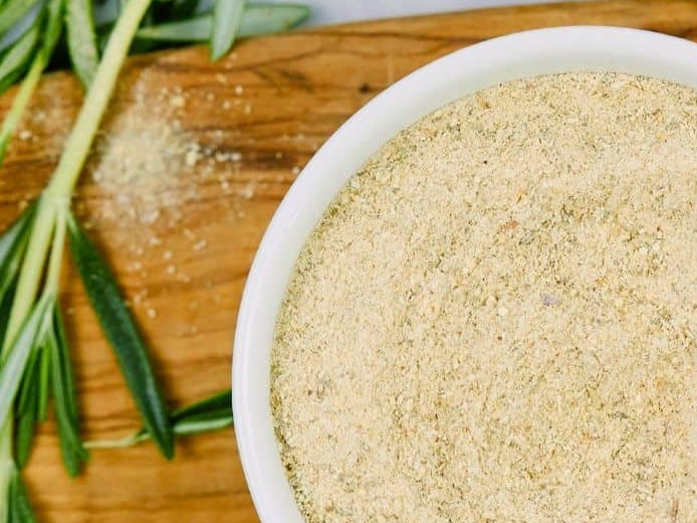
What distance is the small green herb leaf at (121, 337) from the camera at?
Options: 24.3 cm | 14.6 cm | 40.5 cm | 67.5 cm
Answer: 24.3 cm
